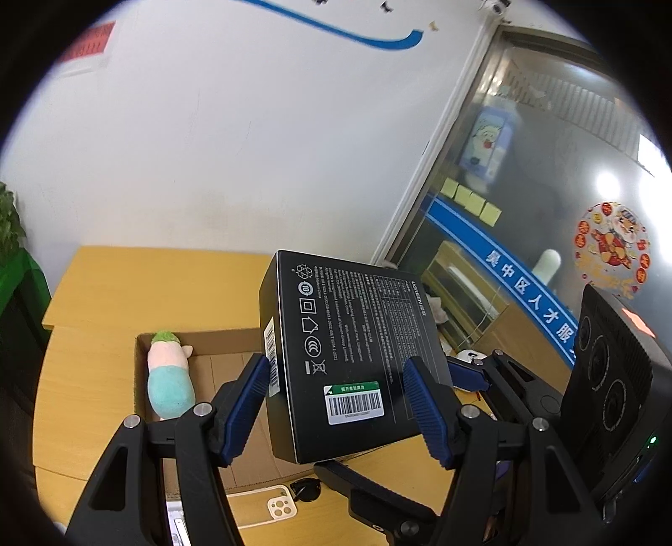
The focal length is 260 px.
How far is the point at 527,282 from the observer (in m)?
0.706

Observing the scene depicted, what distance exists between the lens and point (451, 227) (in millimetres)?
988

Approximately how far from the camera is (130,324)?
509 millimetres

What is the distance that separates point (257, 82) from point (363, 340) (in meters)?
0.796

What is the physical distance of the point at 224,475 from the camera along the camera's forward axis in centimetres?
36.0

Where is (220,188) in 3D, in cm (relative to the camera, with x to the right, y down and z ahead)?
(-37.9, -33.3, 73.7)

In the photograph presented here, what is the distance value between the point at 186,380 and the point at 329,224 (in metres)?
0.787

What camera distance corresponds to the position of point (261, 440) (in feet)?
1.473

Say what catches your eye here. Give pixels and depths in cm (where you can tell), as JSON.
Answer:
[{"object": "flat black box", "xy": [348, 336], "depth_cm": 11.7}, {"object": "open cardboard box", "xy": [201, 341], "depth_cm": 52.6}, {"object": "yellow table", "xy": [105, 294]}]

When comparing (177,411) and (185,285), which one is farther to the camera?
(185,285)

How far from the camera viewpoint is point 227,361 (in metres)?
0.563

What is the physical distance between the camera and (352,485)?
7.9 centimetres

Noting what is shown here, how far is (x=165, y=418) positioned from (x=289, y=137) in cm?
82.1

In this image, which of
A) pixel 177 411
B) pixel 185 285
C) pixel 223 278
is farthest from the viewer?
pixel 223 278

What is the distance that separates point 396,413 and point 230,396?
0.251 ft

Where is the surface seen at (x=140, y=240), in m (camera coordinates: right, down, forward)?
(-0.697, -0.176, 0.711)

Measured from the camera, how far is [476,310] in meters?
0.896

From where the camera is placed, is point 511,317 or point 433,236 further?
point 433,236
